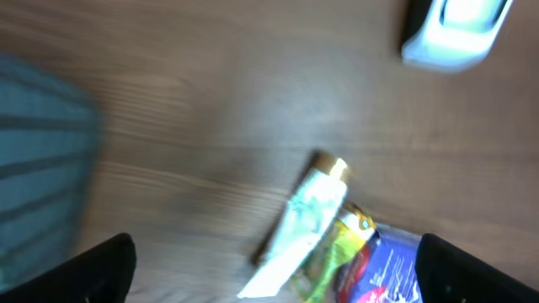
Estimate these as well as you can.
(1) How far is the green packet located at (352, 230) laterally from where the fingertips are? Tell me briefly.
Solution: Approximately 100 millimeters to the right.
(2) How far forward along the tool axis does the green packet located at (352, 230) sit relative to the gripper's fingertips? Tell me briefly.
Solution: I'd say 188 millimeters.
